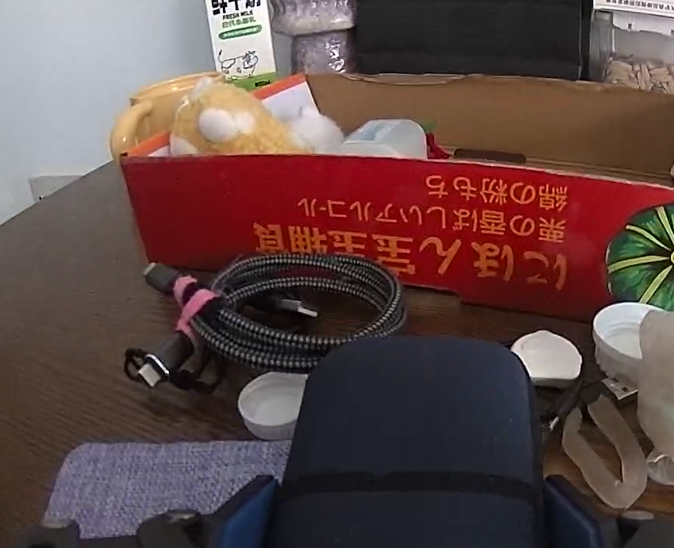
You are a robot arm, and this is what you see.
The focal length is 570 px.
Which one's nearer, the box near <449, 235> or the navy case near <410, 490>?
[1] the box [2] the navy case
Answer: [2] the navy case
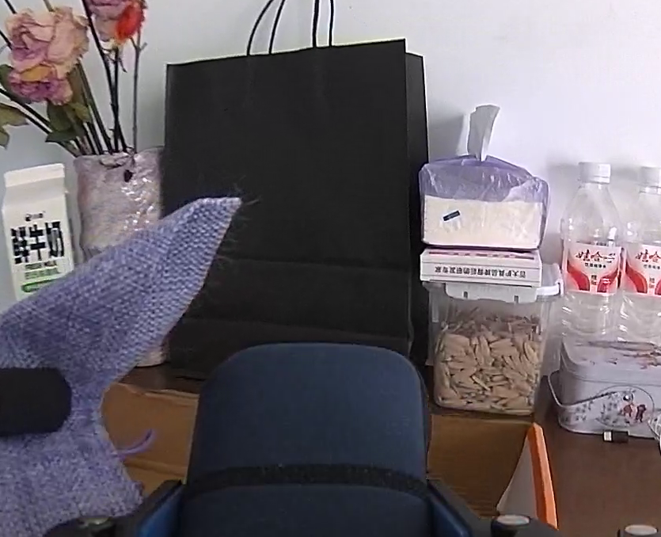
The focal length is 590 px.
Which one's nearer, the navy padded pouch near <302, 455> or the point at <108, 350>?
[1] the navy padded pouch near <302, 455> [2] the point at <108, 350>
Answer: [1] the navy padded pouch near <302, 455>
